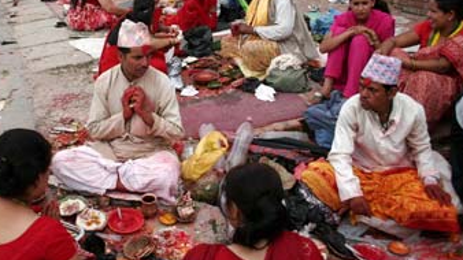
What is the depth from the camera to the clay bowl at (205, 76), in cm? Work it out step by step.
Edge pixels: (193, 82), (217, 73)
True size across the line of sight ~ 29.4 cm
Size in pixels = sqrt((217 - 193)**2 + (82 - 73)**2) = 26 px
Focal length ~ 530 px
Distance = focal length * true size / size in pixels = 530 * 29.4 / 26 = 599.3 cm
